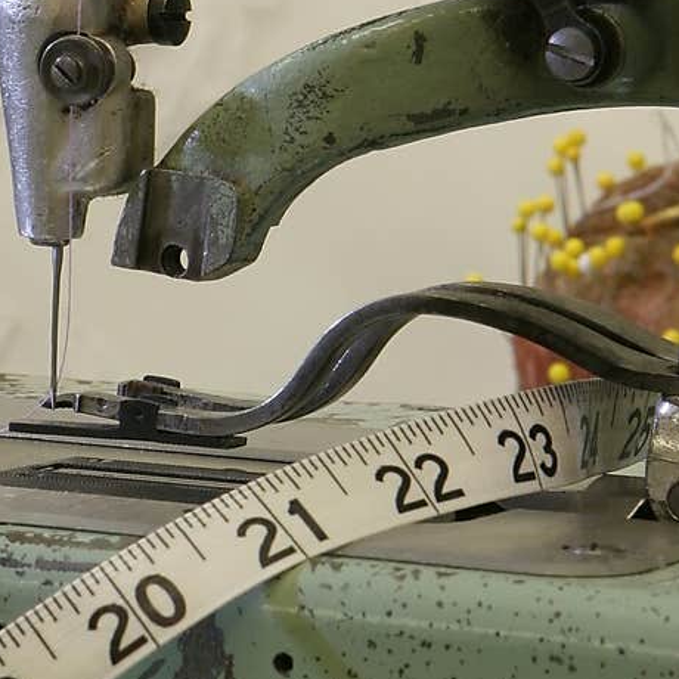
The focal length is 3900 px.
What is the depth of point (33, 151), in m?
0.632
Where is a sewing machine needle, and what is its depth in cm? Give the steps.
Pixel: (55, 321)
Endpoints: (52, 405), (58, 242)
Apparent span = sqrt((58 - 52)^2 + (405 - 242)^2) = 163 px
Physical span: about 2.7 cm
Depth = focal length * physical span / apparent span = 3900 * 2.7 / 163 = 64.6 cm
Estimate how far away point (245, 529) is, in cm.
57.0
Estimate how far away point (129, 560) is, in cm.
56.6
